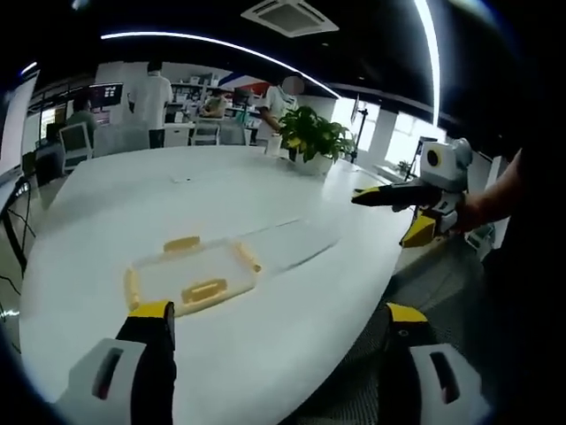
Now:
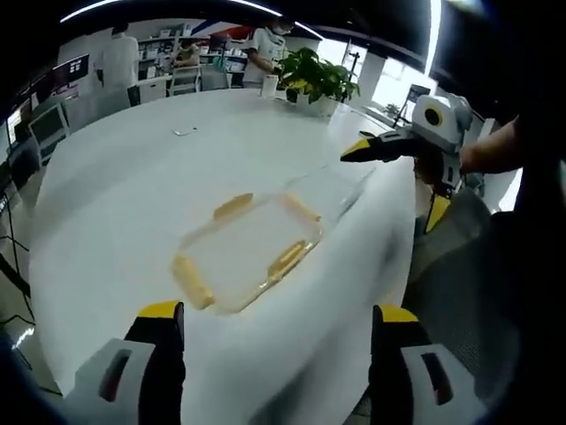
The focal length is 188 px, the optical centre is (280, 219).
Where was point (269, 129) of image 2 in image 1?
[255, 185]
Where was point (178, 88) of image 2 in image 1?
[200, 138]
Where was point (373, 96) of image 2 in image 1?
[386, 155]
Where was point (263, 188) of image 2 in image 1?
[220, 235]
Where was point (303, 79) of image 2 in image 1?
[298, 137]
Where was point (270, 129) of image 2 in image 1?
[256, 185]
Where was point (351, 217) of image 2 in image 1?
[302, 270]
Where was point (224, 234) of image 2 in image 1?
[170, 265]
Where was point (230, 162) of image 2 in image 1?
[203, 211]
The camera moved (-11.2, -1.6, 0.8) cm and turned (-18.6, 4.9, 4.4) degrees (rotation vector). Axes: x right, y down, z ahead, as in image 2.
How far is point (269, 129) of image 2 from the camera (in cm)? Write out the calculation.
Same point in image 1: (255, 185)
Lens distortion: too large to triangulate
Depth ≈ 51.6 cm
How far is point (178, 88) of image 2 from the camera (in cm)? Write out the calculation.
Same point in image 1: (200, 138)
Lens distortion: too large to triangulate
Depth ≈ 208.4 cm
